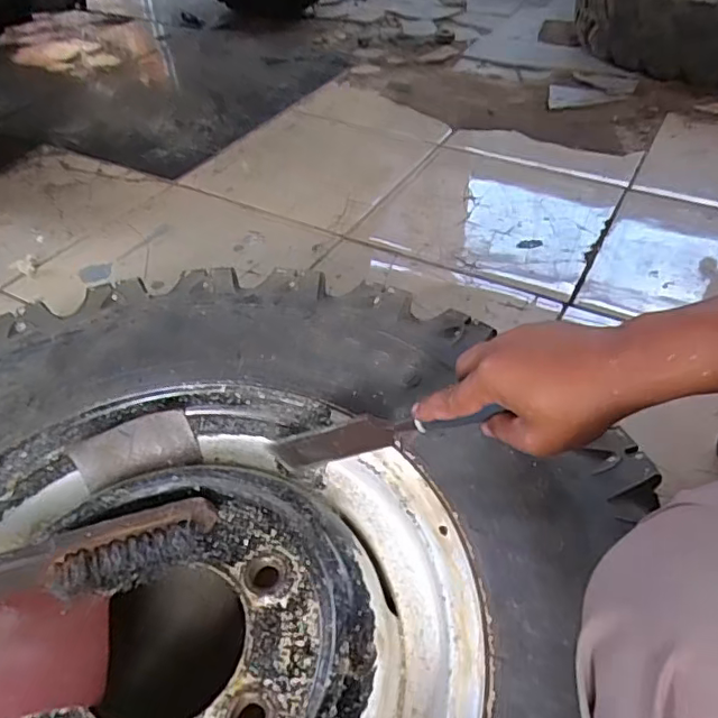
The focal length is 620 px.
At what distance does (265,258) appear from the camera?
1044mm

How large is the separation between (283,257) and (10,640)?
737 mm

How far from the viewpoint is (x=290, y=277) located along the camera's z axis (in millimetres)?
680

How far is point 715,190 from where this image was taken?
1173mm

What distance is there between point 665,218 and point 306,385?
843 mm

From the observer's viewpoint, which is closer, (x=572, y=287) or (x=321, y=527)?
(x=321, y=527)

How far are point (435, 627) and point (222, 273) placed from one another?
42.0 centimetres

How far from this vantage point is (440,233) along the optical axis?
1067 mm

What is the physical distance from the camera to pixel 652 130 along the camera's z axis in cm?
134.5

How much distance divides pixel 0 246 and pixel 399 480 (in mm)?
934

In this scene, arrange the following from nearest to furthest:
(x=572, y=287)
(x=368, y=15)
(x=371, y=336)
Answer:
(x=371, y=336), (x=572, y=287), (x=368, y=15)

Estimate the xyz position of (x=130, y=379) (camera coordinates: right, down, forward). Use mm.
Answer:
(-213, 19, 589)

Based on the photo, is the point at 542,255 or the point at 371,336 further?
the point at 542,255

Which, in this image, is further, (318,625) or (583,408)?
(318,625)

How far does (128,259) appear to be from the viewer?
106.0cm

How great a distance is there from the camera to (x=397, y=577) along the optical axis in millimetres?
502

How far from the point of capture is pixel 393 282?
38.13 inches

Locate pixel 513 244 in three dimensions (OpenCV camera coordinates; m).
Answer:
(0.267, -0.199, 1.061)

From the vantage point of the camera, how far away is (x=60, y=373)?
22.80 inches

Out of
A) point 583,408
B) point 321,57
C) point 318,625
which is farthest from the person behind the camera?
point 321,57

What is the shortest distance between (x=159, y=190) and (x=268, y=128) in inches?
12.88

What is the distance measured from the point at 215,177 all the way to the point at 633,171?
33.42 inches

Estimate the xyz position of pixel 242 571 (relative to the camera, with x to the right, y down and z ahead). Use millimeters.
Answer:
(-89, 163, 487)
